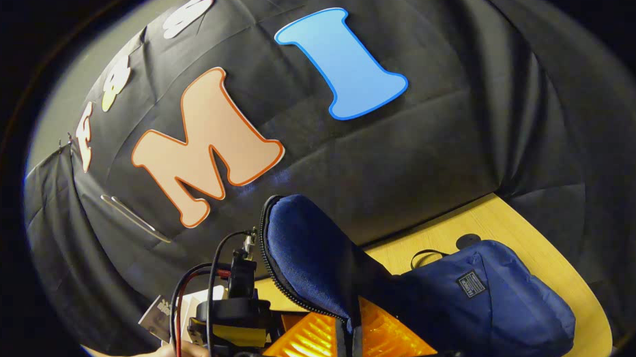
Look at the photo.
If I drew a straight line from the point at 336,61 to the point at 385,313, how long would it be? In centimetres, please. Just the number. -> 40
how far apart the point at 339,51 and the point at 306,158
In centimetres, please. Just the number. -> 24
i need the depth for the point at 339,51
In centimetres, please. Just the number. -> 33
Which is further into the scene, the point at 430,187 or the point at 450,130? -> point at 430,187
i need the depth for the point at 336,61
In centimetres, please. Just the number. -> 33
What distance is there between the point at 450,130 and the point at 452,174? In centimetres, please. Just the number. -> 11
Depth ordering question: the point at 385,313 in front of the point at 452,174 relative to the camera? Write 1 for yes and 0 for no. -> 1
